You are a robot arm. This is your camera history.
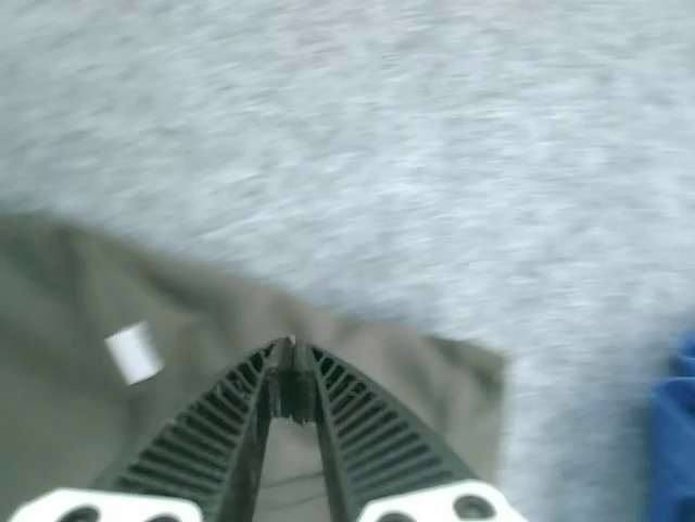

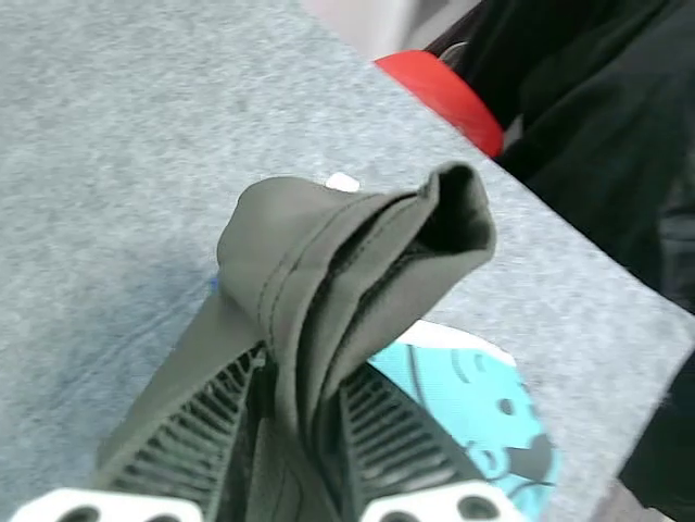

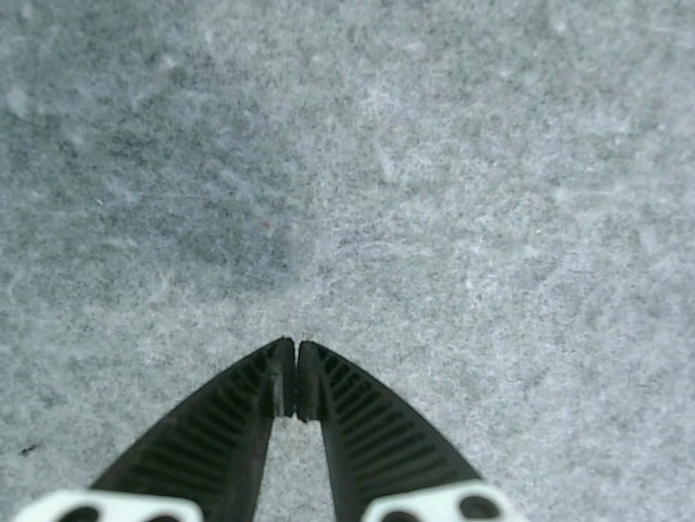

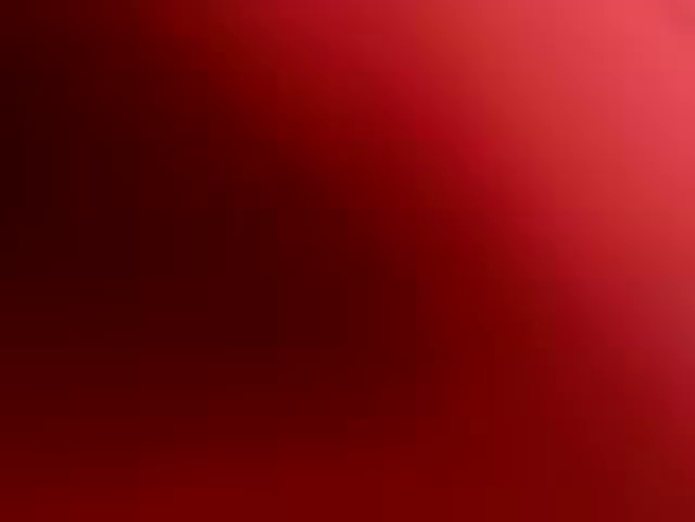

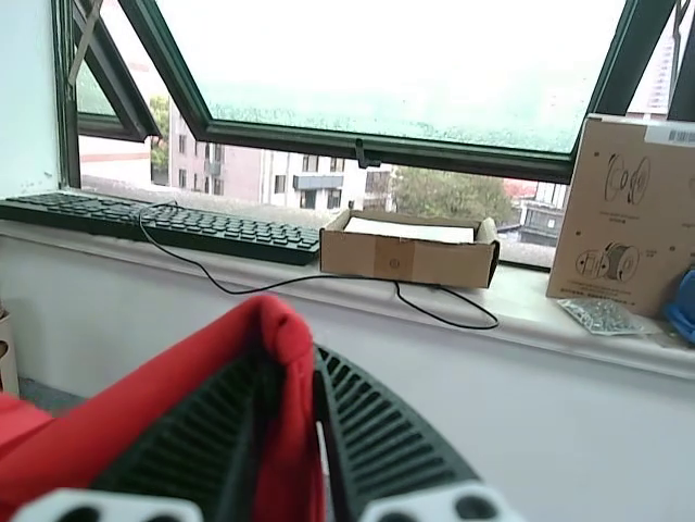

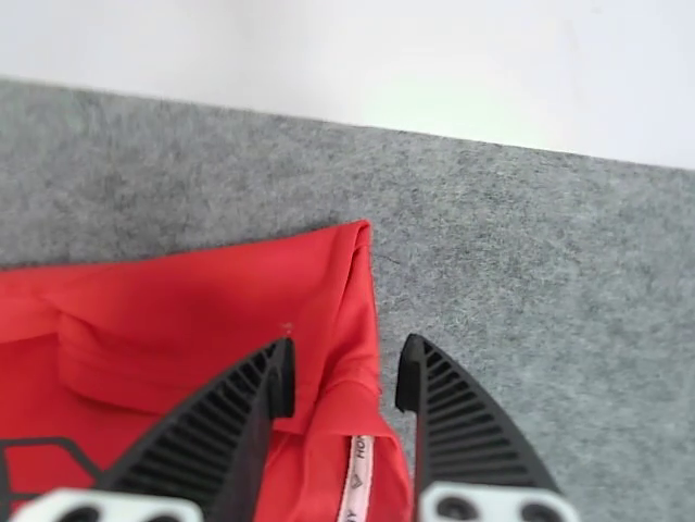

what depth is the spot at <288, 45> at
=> 11.2 inches
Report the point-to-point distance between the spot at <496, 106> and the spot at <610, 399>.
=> 6.1 inches
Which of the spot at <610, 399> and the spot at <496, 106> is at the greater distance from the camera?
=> The spot at <496, 106>
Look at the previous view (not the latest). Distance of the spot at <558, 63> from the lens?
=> 25.0 inches
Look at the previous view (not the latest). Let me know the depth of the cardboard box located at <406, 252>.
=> 19.3 inches
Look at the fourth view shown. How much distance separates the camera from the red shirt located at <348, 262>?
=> 5.6 inches
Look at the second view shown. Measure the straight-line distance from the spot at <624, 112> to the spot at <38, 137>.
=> 18.3 inches
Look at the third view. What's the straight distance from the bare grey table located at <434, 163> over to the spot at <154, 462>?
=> 4.0 inches
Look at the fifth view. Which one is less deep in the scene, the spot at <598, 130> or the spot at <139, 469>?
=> The spot at <139, 469>
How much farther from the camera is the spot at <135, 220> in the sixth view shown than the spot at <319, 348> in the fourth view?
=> 4.1 inches
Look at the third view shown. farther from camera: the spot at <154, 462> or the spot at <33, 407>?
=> The spot at <33, 407>
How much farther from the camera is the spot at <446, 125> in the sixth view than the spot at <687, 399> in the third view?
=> 4.4 inches
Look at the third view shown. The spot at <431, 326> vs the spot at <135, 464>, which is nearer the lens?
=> The spot at <135, 464>
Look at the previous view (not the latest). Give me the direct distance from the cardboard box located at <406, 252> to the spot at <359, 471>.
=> 16.2 inches
